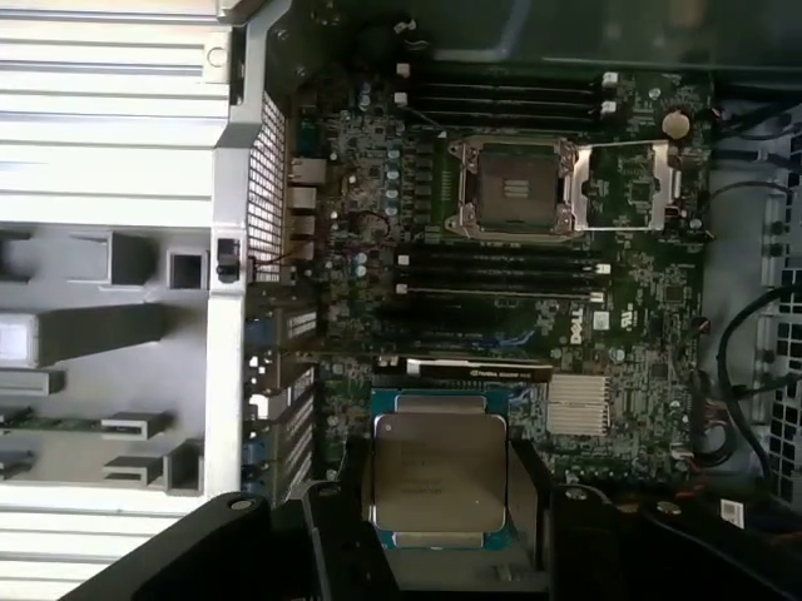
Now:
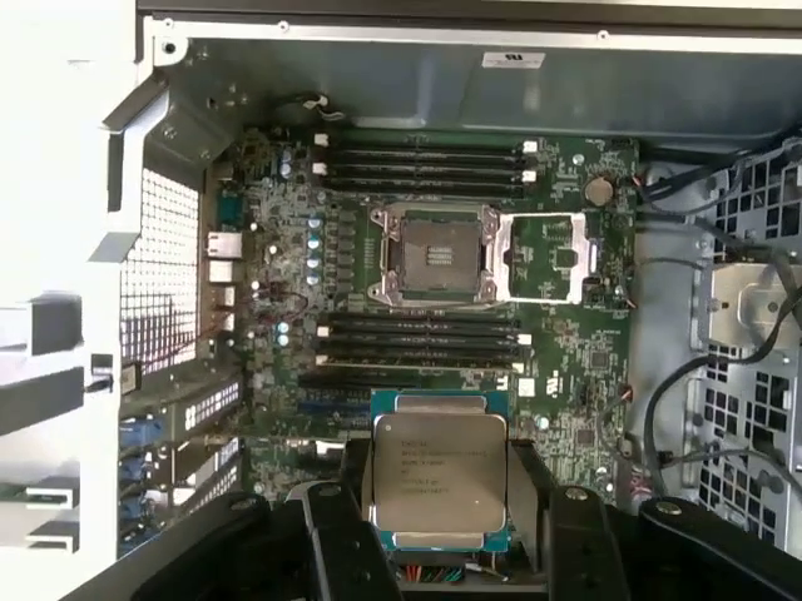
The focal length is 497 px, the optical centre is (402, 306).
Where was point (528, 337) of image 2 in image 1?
[606, 266]
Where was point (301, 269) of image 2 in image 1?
[378, 201]
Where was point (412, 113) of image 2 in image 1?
[493, 45]
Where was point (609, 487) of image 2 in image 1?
[685, 419]
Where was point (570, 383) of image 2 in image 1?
[644, 317]
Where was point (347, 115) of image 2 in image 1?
[429, 45]
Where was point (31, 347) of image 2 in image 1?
[110, 274]
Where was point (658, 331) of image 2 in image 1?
[730, 267]
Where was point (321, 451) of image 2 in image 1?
[411, 369]
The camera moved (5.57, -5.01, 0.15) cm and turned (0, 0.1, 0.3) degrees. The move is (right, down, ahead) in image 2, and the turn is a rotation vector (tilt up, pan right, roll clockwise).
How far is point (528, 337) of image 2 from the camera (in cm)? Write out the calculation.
Same point in image 1: (606, 266)
Lens distortion: small
With the camera's turn undone = (606, 266) rotated by (0, -0.1, -0.3) degrees = (605, 265)
Disparity in x = 605 - 528 = 77 px
Pixels from centre = 605 - 402 = 203 px
Depth = (focal length × move right - pixels from centre × move ahead) / disparity = (497 × 5.57 - 203 × 0.15) / 77 = (2768.29 - 30.45) / 77 = 2737.84 / 77 = 35.6 cm
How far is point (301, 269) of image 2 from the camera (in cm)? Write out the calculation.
Same point in image 1: (378, 201)
Lens distortion: small
With the camera's turn undone = (378, 201) rotated by (0, -0.1, -0.3) degrees = (377, 201)
Disparity in x = 377 - 301 = 76 px
Pixels from centre = 377 - 402 = -25 px
Depth = (focal length × move right - pixels from centre × move ahead) / disparity = (497 × 5.57 - (-25) × 0.15) / 76 = (2768.29 - (-3.75)) / 76 = 2772.04 / 76 = 36.5 cm
